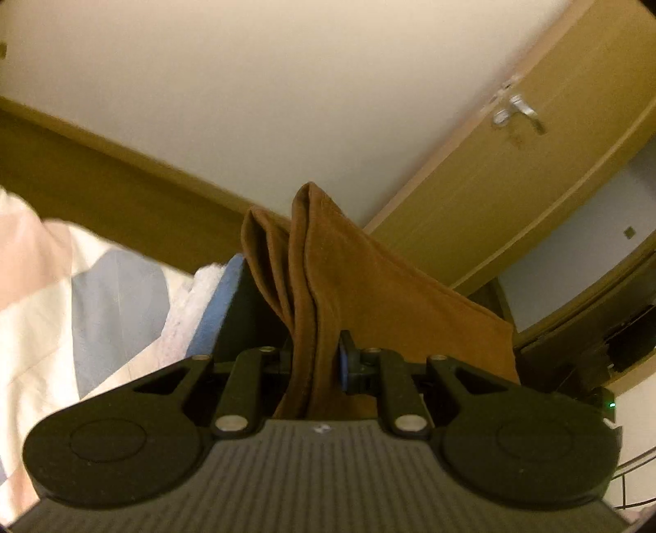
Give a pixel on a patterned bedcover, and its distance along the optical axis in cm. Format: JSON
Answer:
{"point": [82, 295], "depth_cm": 24}
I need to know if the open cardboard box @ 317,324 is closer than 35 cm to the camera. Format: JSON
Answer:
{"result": null}
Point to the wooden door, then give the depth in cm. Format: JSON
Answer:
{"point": [513, 135], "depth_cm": 70}
